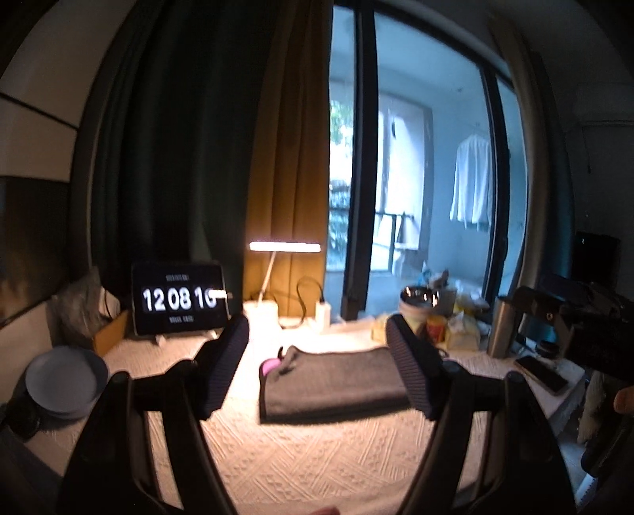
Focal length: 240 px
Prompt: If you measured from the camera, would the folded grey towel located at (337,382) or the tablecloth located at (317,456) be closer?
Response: the tablecloth

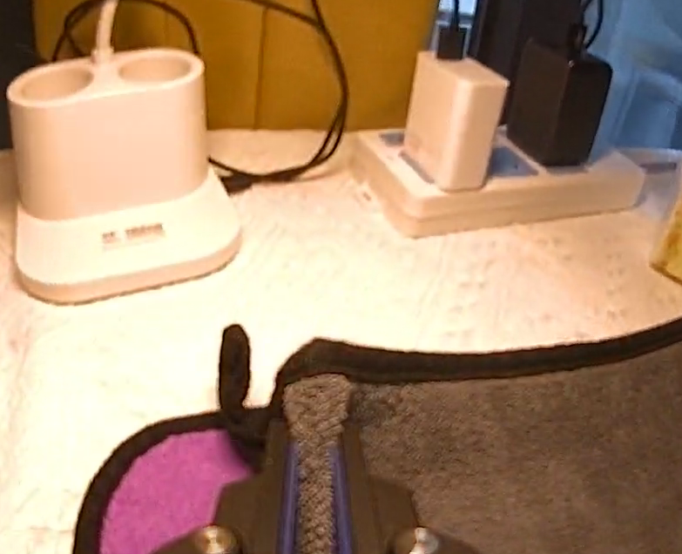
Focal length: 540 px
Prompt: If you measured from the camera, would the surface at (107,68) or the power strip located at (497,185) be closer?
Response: the surface at (107,68)

